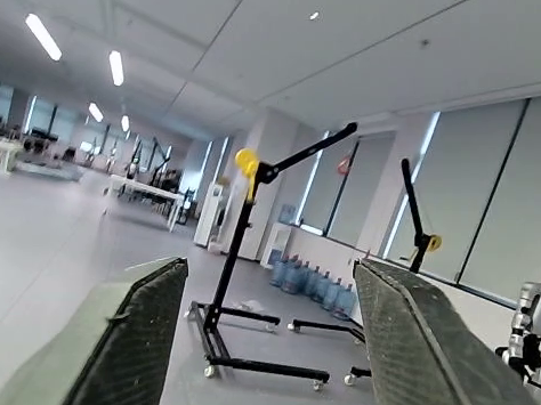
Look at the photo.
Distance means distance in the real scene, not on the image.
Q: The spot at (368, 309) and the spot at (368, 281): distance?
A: Straight line: 8 millimetres.
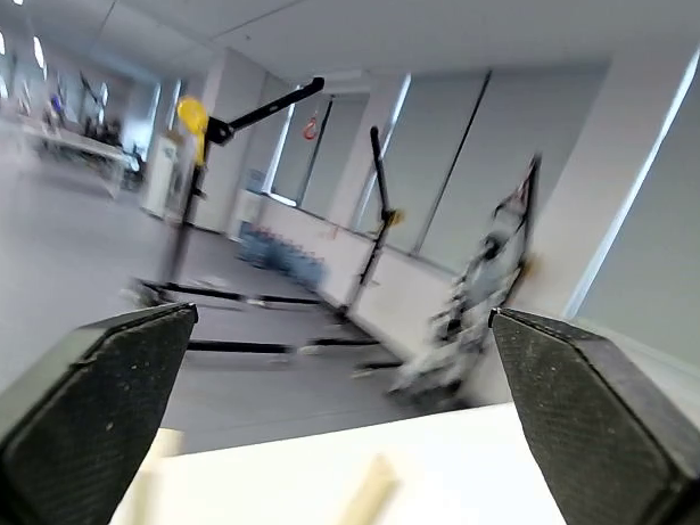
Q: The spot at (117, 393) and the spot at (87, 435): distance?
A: Straight line: 9 millimetres.
